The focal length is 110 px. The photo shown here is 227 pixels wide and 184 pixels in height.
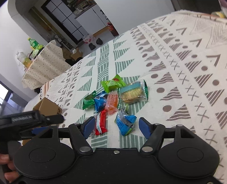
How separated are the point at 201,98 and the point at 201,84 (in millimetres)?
35

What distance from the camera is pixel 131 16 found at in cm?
112.2

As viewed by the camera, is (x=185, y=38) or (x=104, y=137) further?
(x=185, y=38)

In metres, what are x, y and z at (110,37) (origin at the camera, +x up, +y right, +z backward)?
(1.049, -0.116, -1.816)

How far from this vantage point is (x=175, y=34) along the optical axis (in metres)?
0.275

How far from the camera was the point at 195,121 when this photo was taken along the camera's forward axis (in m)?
0.136

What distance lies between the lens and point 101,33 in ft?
7.498

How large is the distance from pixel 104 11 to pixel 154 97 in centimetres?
137.4

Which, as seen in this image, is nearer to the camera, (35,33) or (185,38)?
(185,38)

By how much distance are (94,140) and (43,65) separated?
0.905 meters

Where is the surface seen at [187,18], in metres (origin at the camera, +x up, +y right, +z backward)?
(0.292, 0.277, -0.266)

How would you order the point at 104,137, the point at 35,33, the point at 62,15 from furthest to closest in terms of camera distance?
1. the point at 62,15
2. the point at 35,33
3. the point at 104,137

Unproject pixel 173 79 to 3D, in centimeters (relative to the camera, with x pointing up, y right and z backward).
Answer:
(2.9, 12.8, -21.1)

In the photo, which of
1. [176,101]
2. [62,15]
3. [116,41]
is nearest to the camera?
[176,101]

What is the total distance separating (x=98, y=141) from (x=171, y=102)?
0.177 meters

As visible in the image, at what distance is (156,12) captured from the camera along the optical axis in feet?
3.443

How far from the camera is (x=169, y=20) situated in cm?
32.8

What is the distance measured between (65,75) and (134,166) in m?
0.709

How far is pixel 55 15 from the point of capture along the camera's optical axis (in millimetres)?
2142

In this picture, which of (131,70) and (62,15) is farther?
(62,15)

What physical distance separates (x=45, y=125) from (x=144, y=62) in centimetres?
28.7

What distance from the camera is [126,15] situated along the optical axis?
1.123m

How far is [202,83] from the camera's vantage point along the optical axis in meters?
0.162
